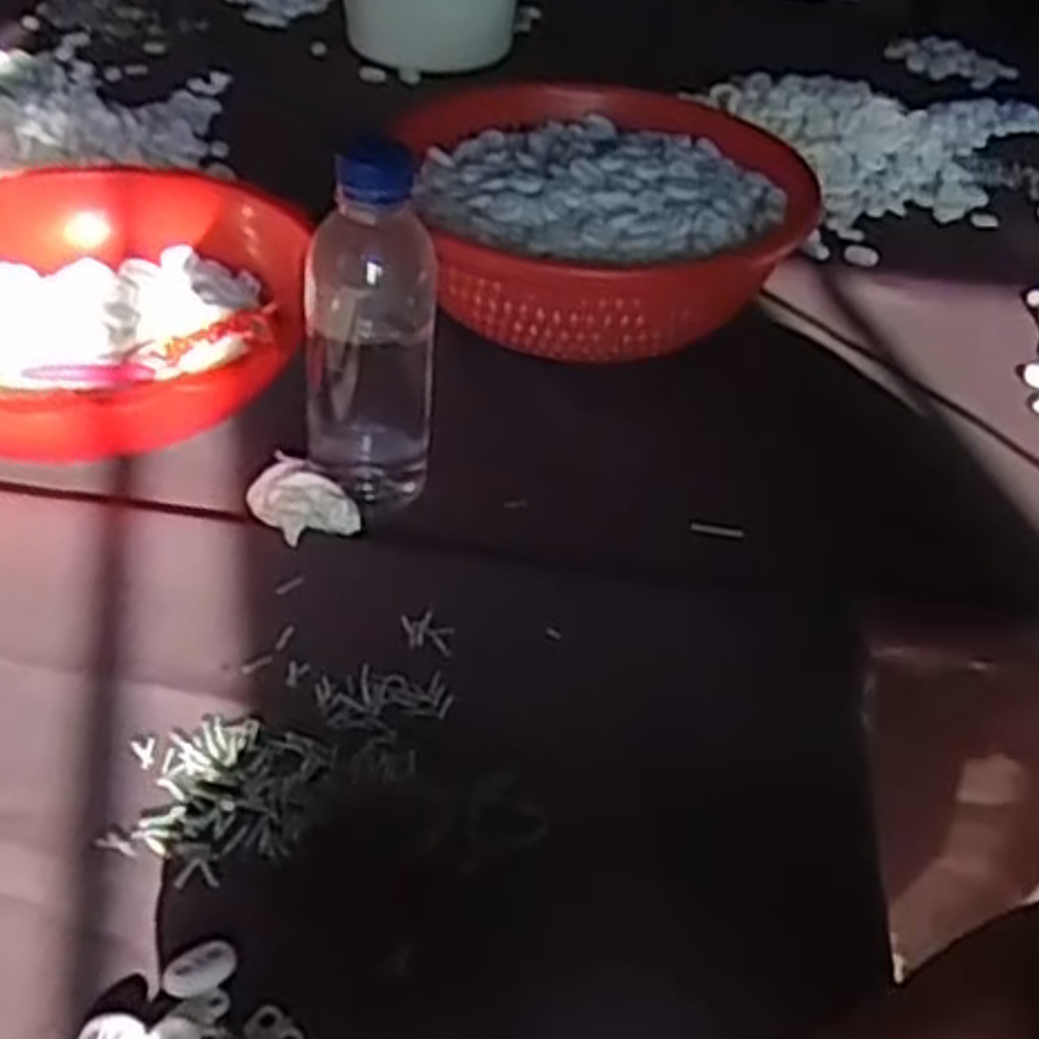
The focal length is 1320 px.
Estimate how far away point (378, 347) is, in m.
0.577
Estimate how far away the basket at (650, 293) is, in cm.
79.3
